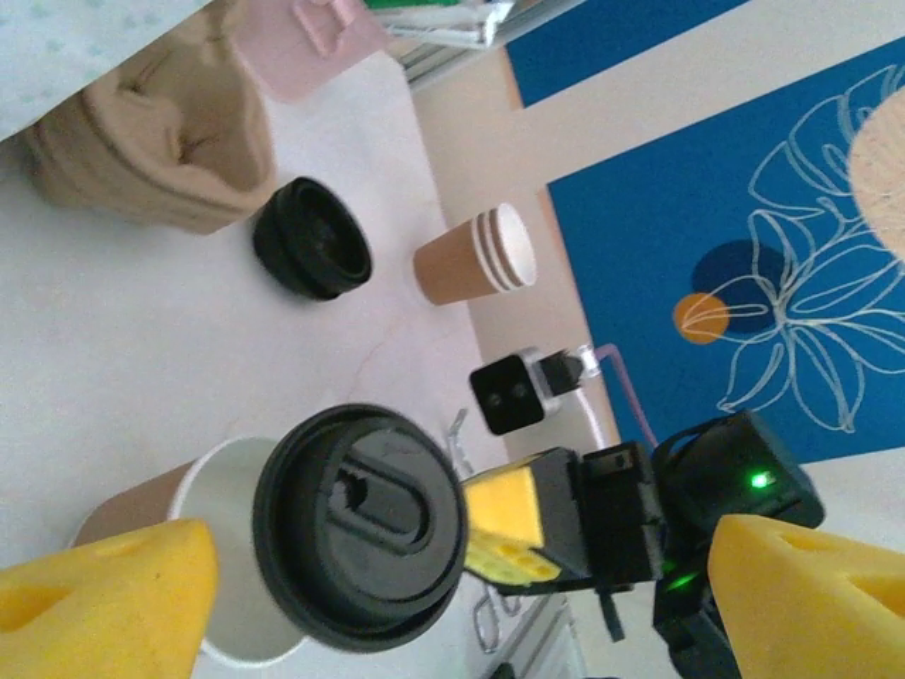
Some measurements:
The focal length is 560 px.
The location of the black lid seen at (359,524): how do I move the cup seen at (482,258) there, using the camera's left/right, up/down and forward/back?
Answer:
2.4 inches left / 5.5 inches down / 13.8 inches back
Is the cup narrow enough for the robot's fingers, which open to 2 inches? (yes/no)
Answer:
No
